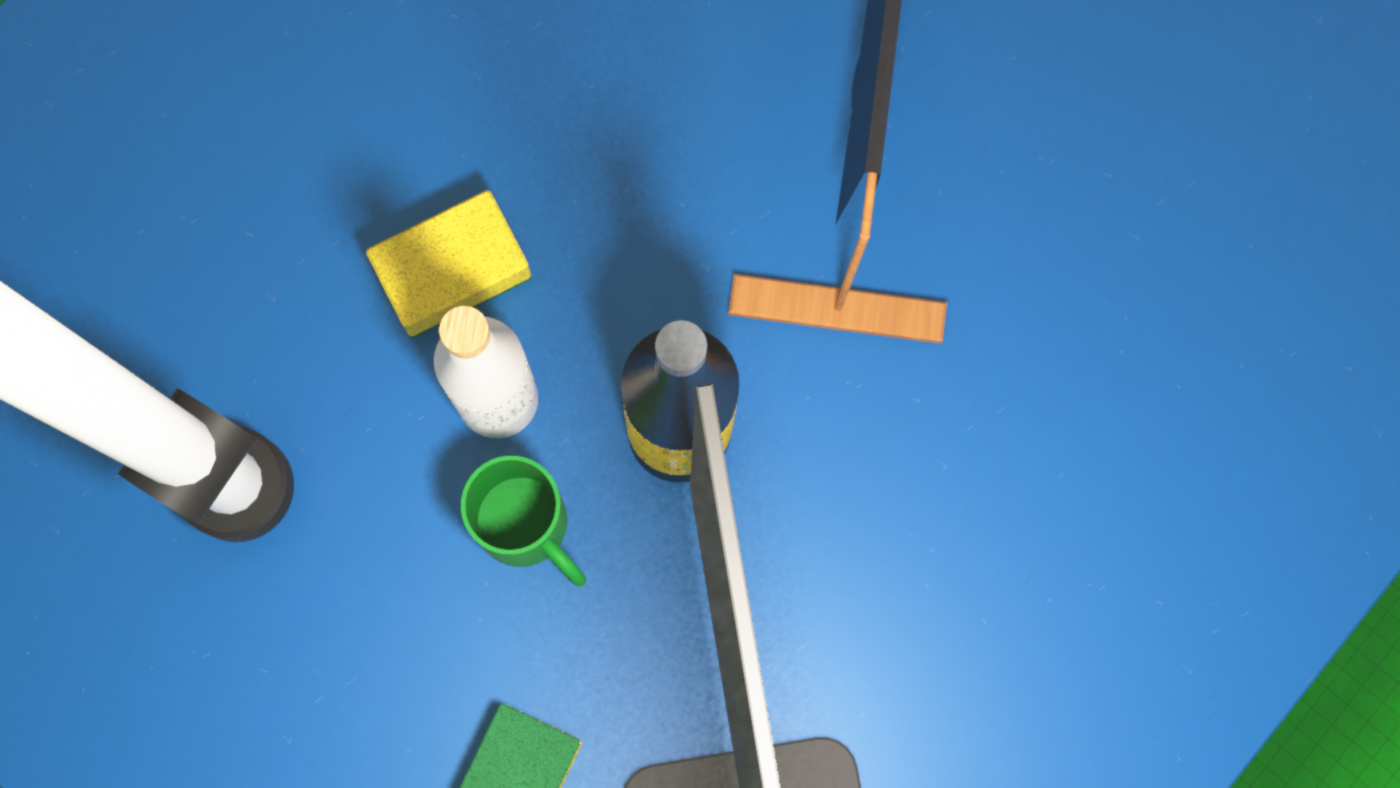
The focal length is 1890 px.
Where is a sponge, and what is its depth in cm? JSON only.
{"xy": [449, 263], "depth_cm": 137.2}
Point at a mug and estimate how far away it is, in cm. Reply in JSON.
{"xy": [518, 515], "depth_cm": 137.6}
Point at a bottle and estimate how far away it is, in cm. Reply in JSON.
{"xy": [673, 394], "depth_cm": 115.9}
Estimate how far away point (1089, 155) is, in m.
1.44
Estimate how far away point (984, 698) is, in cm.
136.0
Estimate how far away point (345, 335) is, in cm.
140.3
